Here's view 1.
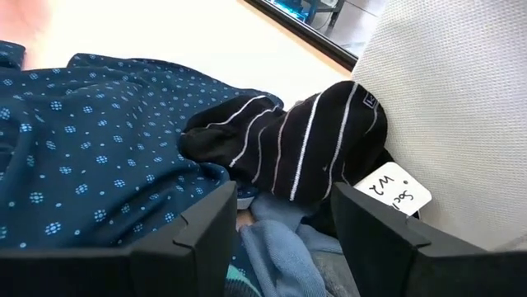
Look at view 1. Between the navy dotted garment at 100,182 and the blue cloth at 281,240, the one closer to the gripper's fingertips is the blue cloth.
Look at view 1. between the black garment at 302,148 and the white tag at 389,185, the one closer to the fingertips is the black garment.
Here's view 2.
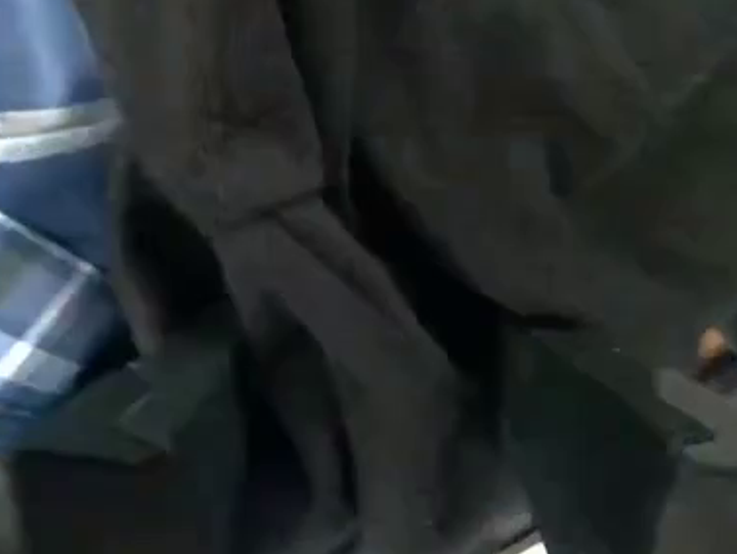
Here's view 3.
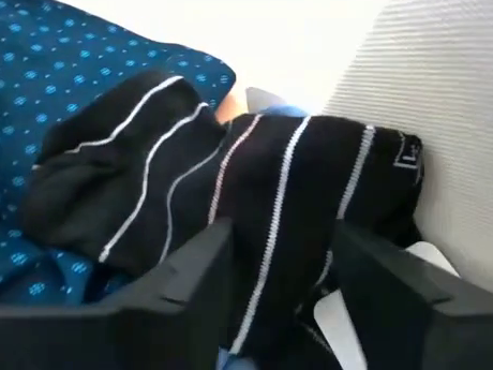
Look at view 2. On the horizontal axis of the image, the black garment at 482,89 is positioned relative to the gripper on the right.
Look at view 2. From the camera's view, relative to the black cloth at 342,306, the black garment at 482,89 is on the right.
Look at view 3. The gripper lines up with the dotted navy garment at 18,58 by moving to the left.
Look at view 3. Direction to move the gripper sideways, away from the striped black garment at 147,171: right.
